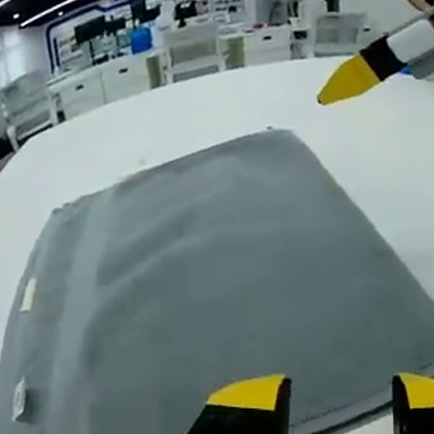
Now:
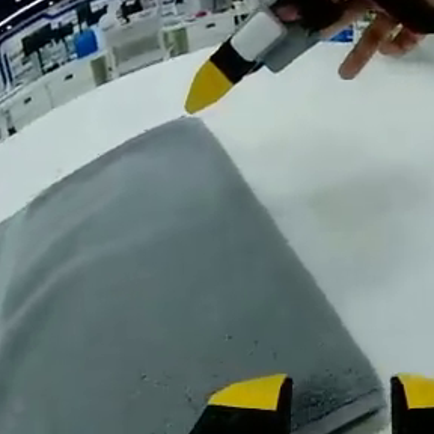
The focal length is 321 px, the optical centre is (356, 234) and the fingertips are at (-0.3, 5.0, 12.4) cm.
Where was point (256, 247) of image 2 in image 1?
[358, 249]
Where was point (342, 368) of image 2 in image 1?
out of view
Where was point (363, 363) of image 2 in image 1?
out of view
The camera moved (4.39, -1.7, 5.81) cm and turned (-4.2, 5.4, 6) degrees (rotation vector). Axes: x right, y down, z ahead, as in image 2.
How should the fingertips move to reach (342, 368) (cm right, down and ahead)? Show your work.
Match in image 1: out of view, so can't triangulate
Estimated depth ≈ 14.3 cm
Right of the camera ≈ -0.6 cm
Down from the camera ≈ 6.3 cm
From the fingertips = (right, down, depth) - fingertips = (-0.6, 6.3, 14.3) - (-0.3, 5.0, 12.4) = (-0.3, 1.3, 1.9) cm
Is that point where the fingertips would close? no
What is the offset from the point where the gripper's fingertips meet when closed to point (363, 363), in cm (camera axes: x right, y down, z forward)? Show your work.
Match in image 1: out of view, so can't triangulate
Estimated depth ≈ 14.4 cm
Right of the camera ≈ 0.4 cm
Down from the camera ≈ 6.1 cm
From the fingertips = (right, down, depth) - fingertips = (0.4, 6.1, 14.4) - (-0.3, 5.0, 12.4) = (0.7, 1.1, 2.0) cm
Is that point where the fingertips would close? no
